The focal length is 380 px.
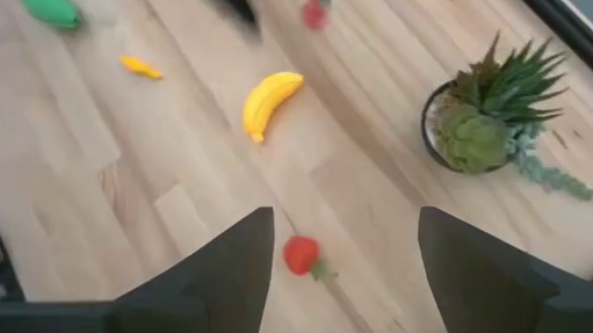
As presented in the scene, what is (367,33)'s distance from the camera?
1.542 ft

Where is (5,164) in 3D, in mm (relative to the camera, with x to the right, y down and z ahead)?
(-401, -4, 535)

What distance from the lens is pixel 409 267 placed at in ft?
1.353

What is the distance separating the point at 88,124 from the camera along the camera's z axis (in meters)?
0.522

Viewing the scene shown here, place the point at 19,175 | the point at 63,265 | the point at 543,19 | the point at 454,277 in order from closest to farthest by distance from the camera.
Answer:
1. the point at 454,277
2. the point at 543,19
3. the point at 63,265
4. the point at 19,175

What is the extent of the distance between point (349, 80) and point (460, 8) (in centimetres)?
16.6

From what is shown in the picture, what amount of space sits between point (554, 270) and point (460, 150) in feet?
1.006

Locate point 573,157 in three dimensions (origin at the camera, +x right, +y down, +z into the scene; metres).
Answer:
(0.310, -0.010, 0.400)

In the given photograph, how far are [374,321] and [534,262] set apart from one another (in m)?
0.375

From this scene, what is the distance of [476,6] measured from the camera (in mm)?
450

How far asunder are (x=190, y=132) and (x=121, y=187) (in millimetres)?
114

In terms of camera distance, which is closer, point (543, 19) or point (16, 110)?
point (543, 19)

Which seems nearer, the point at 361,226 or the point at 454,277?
the point at 454,277

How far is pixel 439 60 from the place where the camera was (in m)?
0.447

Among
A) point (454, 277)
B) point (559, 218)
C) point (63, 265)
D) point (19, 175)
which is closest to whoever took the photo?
point (454, 277)

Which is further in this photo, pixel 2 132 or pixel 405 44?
pixel 2 132

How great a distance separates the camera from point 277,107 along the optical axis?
47.4 centimetres

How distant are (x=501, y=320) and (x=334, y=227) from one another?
0.370 meters

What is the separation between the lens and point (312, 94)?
0.469 metres

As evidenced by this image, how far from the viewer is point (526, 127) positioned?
0.351 metres

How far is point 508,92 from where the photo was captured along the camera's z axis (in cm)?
32.7

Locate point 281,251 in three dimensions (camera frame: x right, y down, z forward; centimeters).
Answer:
(-1.7, 9.8, 44.2)

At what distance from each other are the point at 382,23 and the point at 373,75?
0.072 metres
